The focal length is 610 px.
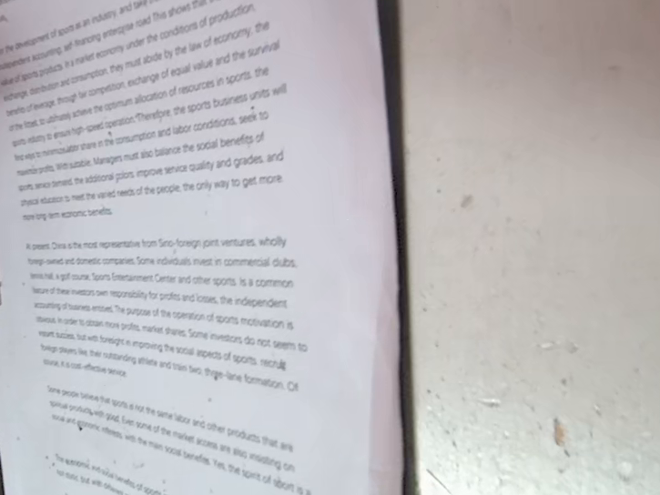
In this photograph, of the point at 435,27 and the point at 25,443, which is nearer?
the point at 435,27

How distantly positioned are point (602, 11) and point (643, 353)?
77 mm

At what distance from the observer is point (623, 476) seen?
0.173 metres

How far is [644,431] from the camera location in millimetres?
169

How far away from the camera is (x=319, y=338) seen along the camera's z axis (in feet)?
0.676

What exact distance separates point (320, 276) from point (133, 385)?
105 mm

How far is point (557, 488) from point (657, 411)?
0.108 feet

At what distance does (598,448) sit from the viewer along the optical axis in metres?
0.174

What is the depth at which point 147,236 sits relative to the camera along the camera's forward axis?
23.2cm

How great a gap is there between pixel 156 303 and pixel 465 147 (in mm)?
131

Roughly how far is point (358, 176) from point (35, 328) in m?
0.183

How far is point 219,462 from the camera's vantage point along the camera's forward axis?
0.773ft

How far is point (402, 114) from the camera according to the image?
18.0cm

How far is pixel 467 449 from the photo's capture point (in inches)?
7.49

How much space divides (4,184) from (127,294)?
0.090m

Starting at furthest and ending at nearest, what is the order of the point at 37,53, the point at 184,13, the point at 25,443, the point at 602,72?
the point at 25,443, the point at 37,53, the point at 184,13, the point at 602,72

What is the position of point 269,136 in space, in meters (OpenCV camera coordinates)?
(-0.022, -0.034, 0.201)

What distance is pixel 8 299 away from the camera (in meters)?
0.283

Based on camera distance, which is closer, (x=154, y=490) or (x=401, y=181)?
(x=401, y=181)

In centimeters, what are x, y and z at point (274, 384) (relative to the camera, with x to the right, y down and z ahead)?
(-2.1, 4.5, 21.7)

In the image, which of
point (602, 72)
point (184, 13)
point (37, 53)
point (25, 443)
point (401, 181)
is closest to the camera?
point (602, 72)

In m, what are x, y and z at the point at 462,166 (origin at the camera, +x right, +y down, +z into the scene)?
(0.034, -0.021, 0.175)

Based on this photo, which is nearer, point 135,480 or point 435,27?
point 435,27
